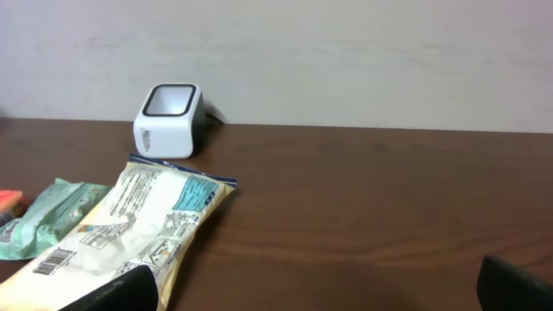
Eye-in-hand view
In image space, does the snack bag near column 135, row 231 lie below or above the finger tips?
above

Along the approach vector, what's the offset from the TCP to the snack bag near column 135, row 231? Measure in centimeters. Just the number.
18.0

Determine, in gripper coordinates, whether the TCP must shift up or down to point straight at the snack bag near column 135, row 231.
down

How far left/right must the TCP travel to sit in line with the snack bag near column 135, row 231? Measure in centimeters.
left by 16.9

